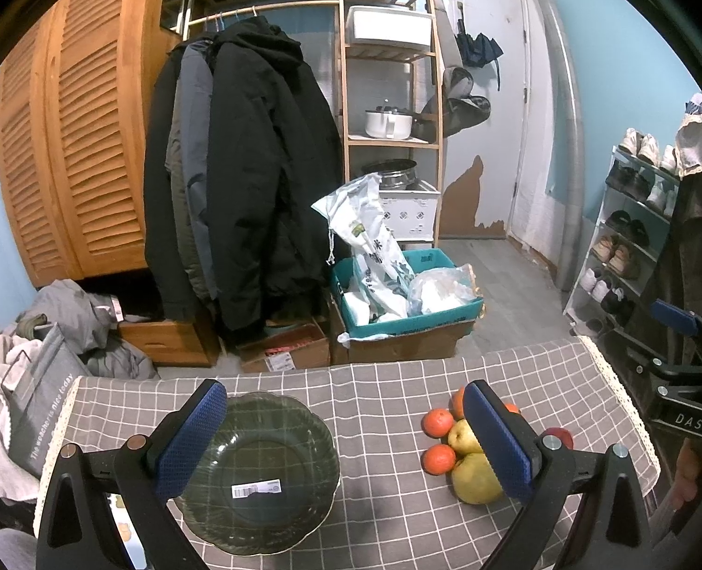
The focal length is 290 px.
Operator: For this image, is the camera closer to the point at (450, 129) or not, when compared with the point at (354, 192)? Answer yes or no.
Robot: No.
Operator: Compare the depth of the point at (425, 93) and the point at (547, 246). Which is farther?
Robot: The point at (547, 246).
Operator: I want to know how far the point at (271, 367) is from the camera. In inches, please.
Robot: 30.5 in.
